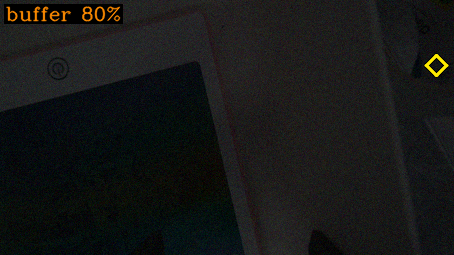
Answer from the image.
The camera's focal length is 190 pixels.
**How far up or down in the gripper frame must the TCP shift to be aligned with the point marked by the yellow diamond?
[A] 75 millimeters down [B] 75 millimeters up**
[B] 75 millimeters up

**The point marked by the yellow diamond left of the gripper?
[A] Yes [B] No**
[B] No

